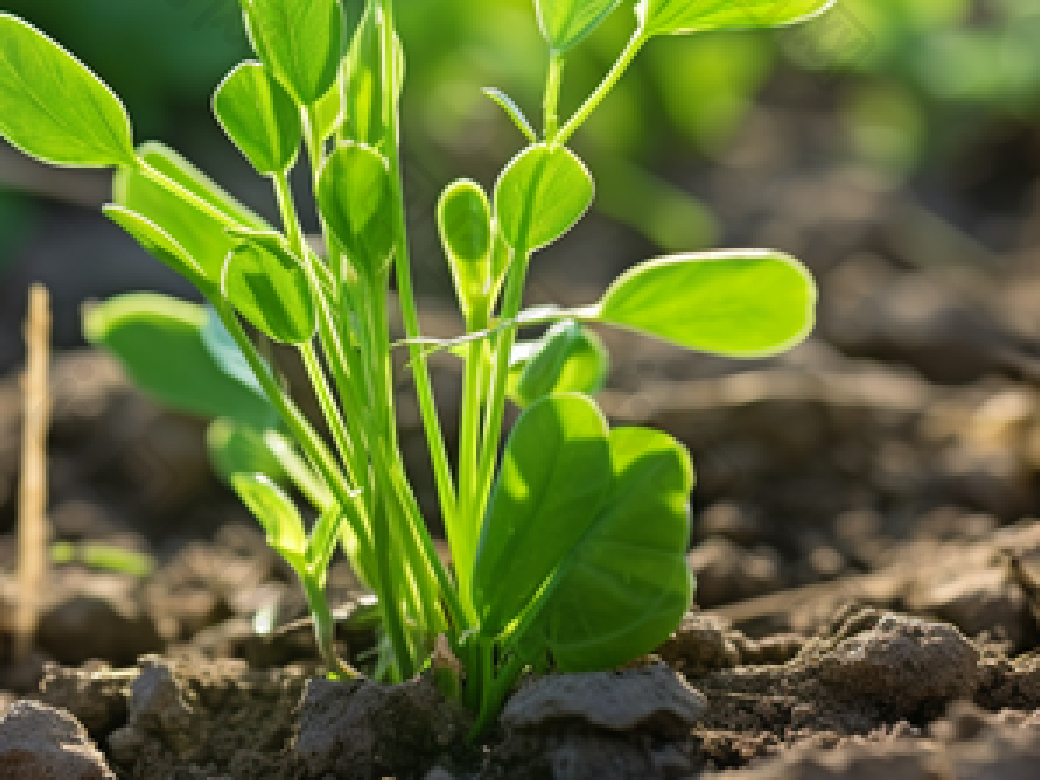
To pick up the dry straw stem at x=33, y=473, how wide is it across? 0.4 centimeters
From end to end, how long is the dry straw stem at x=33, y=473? 5.7 centimeters
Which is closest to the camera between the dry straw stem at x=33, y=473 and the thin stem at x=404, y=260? the thin stem
